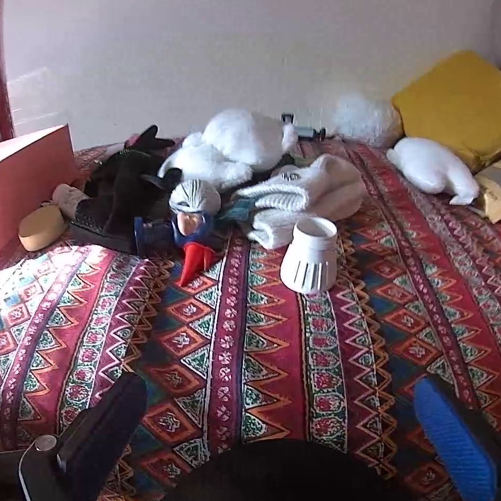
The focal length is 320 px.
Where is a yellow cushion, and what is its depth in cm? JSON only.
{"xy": [454, 100], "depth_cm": 61.8}
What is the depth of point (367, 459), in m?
0.19
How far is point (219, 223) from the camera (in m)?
0.40
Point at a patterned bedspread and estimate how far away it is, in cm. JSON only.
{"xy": [334, 351], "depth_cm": 26.2}
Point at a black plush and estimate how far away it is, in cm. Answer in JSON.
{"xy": [130, 178], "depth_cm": 38.2}
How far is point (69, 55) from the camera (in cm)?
67.6
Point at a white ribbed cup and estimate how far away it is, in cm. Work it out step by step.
Position in the image: (311, 254)
Edges: (305, 294), (317, 216)
Size in the image = √((317 - 305)² + (294 - 216)²) = 79 px
Physical size ≈ 8.1 cm
Depth = focal length · physical size / size in the image = 320 · 8.1 / 79 = 32.8 cm
